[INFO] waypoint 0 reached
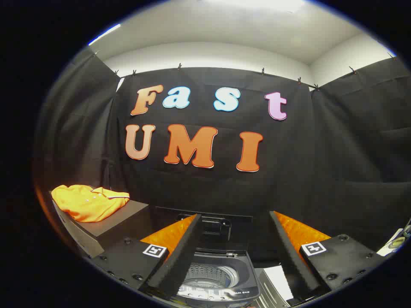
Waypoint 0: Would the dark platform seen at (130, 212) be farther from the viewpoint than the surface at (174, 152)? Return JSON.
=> {"value": false}
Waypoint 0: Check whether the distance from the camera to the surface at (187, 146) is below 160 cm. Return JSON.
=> {"value": true}
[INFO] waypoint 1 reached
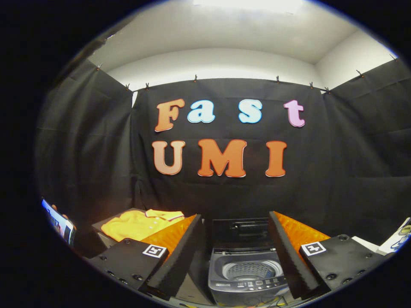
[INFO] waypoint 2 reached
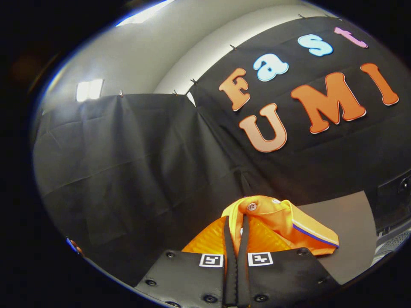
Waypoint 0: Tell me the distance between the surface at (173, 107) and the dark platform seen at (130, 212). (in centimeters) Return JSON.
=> {"value_cm": 100.8}
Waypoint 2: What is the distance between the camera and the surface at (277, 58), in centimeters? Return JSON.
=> {"value_cm": 64.4}
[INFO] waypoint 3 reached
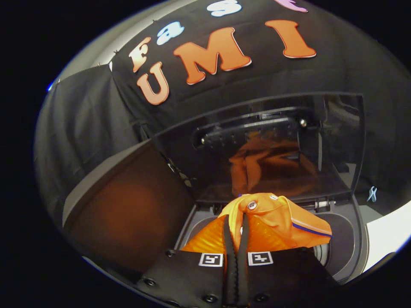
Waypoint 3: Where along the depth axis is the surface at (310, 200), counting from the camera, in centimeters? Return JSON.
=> {"value_cm": 20.3}
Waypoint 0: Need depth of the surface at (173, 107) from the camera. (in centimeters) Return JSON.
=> {"value_cm": 115.1}
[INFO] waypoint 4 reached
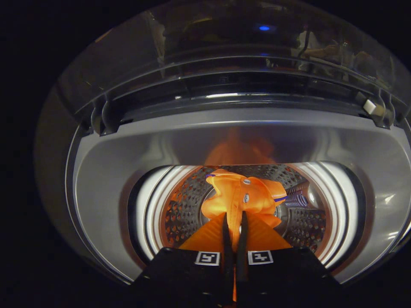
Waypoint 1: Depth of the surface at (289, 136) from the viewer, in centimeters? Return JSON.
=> {"value_cm": 104.7}
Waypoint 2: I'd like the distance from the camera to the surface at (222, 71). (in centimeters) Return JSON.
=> {"value_cm": 105.2}
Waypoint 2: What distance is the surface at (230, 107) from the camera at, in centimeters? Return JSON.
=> {"value_cm": 105.5}
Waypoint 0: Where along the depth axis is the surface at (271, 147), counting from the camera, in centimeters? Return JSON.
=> {"value_cm": 99.9}
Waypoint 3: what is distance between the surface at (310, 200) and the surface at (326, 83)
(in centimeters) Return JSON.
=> {"value_cm": 63.0}
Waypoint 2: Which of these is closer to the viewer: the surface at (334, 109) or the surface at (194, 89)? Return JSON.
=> {"value": "surface at (334, 109)"}
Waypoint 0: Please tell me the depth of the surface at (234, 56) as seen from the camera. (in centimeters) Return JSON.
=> {"value_cm": 131.2}
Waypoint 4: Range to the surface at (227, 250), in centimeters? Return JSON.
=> {"value_cm": 6.8}
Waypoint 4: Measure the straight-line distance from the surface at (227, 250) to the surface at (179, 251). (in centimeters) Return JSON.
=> {"value_cm": 3.0}
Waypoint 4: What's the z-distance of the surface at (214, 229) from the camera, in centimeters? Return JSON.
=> {"value_cm": 10.3}
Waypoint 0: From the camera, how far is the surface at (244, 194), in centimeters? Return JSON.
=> {"value_cm": 97.0}
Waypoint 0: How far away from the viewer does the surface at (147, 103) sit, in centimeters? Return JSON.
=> {"value_cm": 119.8}
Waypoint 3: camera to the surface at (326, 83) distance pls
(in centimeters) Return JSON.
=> {"value_cm": 38.6}
